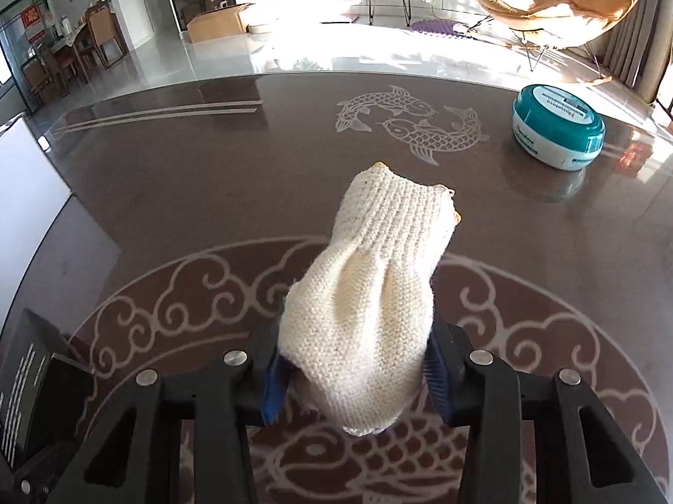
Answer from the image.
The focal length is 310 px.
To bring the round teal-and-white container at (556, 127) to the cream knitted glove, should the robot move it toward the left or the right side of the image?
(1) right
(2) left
2
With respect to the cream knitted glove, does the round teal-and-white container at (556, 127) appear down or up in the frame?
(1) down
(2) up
2
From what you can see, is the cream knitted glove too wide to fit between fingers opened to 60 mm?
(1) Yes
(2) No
2
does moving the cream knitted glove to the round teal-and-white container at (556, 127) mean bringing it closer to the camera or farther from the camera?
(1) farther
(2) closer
1
